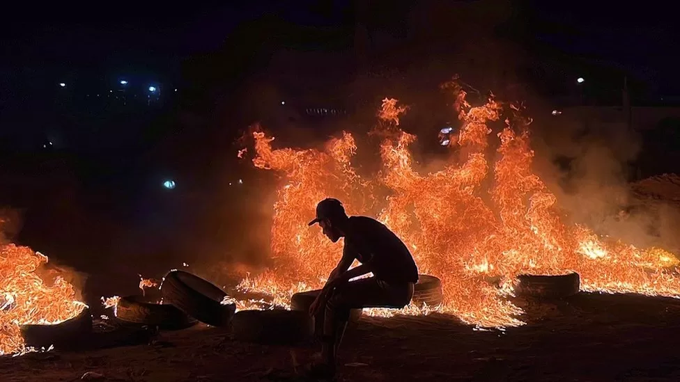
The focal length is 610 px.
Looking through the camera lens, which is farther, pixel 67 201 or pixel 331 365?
pixel 67 201

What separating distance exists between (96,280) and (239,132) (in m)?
14.6

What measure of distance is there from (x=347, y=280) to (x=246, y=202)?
50.6ft

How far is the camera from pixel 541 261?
13680mm

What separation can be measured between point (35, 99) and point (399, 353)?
3237 cm

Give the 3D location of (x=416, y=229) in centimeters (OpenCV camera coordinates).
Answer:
(180, 89, 1418)

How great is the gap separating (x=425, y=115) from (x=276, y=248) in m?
8.97

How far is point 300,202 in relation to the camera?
13938 mm

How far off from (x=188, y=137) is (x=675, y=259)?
20.8 meters

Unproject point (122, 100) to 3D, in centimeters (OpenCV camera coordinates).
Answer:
(-1305, -545, 3653)

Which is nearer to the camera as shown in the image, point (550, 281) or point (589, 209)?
point (550, 281)

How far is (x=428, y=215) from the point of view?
1366 centimetres

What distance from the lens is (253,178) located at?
23766mm

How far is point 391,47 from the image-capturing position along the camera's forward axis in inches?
880

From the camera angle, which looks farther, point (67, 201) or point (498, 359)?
point (67, 201)

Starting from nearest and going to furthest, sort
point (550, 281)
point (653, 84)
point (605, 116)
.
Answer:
point (550, 281), point (605, 116), point (653, 84)

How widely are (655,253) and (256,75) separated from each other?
1924 centimetres

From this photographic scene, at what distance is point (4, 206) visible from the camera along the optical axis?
67.2 feet

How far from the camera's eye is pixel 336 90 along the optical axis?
26.4 meters

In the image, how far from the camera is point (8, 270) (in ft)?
30.4

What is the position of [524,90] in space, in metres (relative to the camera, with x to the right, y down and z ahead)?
(7.20, -3.92, 23.73)

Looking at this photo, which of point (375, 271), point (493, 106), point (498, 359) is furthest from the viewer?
point (493, 106)

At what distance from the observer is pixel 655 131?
30.3 m
